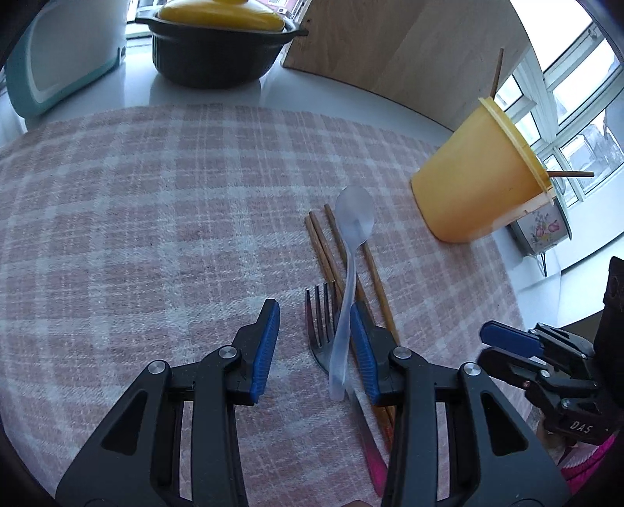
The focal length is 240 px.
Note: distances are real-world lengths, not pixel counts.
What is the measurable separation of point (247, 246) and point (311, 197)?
6.8cm

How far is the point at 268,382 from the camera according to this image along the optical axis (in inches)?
4.59

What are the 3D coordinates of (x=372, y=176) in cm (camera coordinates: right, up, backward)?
(6.1, 7.2, -23.3)

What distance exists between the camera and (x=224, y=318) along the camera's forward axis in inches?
4.82

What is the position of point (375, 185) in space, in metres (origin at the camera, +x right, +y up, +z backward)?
(0.063, 0.062, -0.229)

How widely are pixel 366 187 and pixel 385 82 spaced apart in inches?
11.34

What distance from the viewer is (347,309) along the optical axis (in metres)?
0.151

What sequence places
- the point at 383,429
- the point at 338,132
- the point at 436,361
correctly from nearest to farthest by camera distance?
the point at 383,429
the point at 436,361
the point at 338,132

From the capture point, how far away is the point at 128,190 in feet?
0.403

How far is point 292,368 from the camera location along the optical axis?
12.6 centimetres

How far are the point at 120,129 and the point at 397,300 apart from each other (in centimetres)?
27.0

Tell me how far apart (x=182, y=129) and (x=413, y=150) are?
0.302 m

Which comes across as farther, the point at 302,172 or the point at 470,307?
the point at 470,307

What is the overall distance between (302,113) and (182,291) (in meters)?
0.213

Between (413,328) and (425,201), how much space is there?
0.137 m

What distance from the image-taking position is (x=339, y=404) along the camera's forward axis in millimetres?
126

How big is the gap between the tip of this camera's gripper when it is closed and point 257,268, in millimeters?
42

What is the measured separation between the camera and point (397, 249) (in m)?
0.204

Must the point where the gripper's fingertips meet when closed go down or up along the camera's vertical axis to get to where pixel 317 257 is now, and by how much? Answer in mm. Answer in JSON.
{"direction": "up", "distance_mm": 28}

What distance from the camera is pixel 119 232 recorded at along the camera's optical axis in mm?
111

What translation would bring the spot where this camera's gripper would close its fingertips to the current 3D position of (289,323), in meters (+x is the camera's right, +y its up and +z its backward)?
(-0.013, -0.010, -0.007)

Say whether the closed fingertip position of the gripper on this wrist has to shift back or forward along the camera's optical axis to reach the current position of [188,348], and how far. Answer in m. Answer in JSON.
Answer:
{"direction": "back", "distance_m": 0.024}

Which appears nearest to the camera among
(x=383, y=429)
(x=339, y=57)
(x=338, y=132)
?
(x=383, y=429)

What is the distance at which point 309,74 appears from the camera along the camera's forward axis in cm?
30.0

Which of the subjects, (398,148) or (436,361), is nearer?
(436,361)

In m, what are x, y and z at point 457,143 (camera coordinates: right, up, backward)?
(0.144, 0.103, -0.191)

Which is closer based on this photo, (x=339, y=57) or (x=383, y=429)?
(x=383, y=429)
